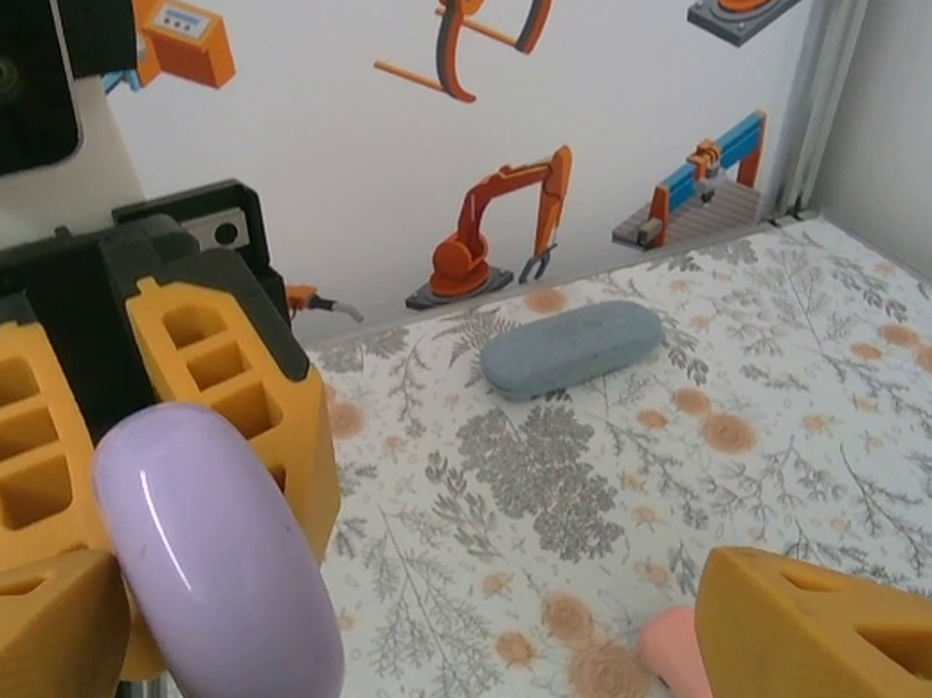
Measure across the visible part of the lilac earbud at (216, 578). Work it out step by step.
Physical span ≈ 2.0 cm
Endpoints: (144, 613), (303, 537)
Span in pixels = √((303 - 144)² + (613 - 537)²) = 176 px
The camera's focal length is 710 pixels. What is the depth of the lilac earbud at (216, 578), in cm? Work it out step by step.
Distance from the camera = focal length · physical span / span in pixels = 710 · 2.0 / 176 = 8.1 cm
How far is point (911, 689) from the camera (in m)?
0.060
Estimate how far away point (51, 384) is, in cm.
12.2
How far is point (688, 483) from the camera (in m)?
0.512
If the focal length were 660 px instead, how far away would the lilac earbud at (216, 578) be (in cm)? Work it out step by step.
Distance from the camera = focal length · physical span / span in pixels = 660 · 2.0 / 176 = 7.5 cm
